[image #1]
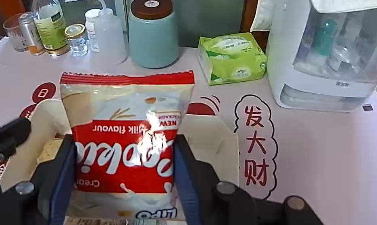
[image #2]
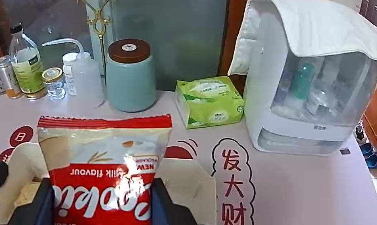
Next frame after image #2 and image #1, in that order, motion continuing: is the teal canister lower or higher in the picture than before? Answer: higher
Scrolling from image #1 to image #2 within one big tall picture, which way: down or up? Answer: up
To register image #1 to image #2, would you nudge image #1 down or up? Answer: down
